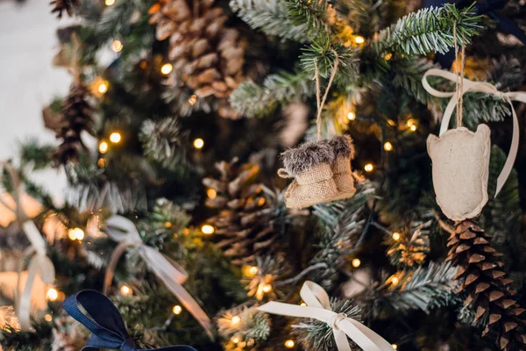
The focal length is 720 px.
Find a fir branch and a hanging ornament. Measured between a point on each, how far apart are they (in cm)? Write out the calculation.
Fir branch: pixel (429, 31), depth ≈ 62.1 cm
Hanging ornament: pixel (318, 164), depth ≈ 62.9 cm
Gap across the image ≈ 14.9 cm
Depth gap = 62.9 - 62.1 = 0.8 cm
Straight-line distance = √(gap across the image² + depth gap²) = √(14.9² + 0.8²) = 14.9 cm
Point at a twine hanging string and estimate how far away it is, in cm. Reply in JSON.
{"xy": [458, 75], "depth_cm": 65.9}
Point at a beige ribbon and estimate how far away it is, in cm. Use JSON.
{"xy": [154, 264], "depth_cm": 76.0}
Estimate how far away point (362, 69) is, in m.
0.696
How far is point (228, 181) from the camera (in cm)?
76.1
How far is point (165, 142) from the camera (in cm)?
80.4
